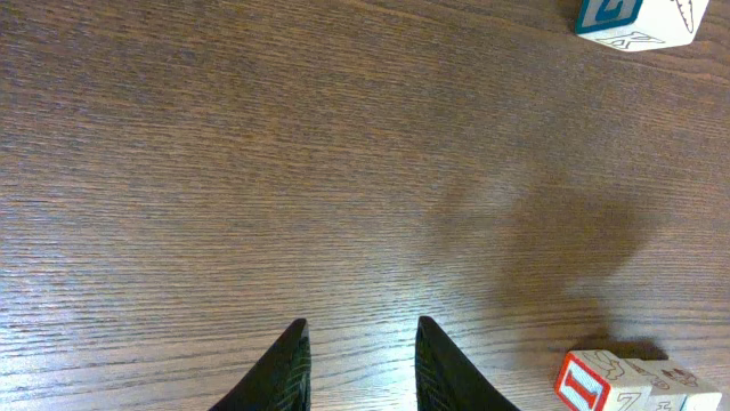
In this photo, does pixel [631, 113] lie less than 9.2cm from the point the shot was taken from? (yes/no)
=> no
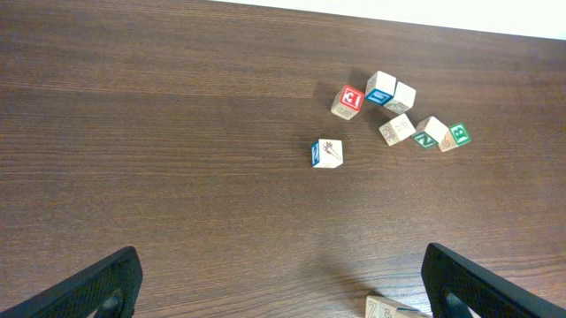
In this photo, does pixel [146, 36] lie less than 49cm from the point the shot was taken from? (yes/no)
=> yes
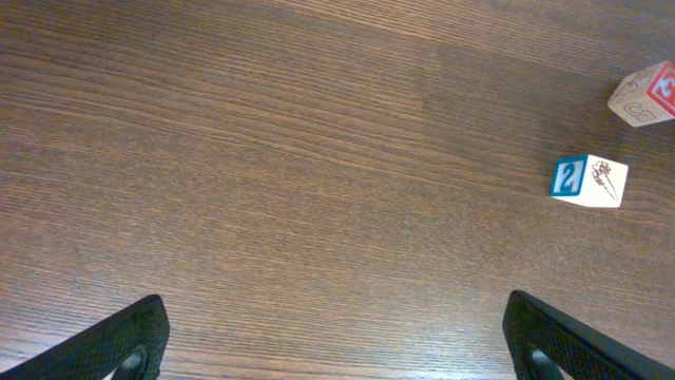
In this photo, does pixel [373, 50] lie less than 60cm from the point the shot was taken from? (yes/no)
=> yes
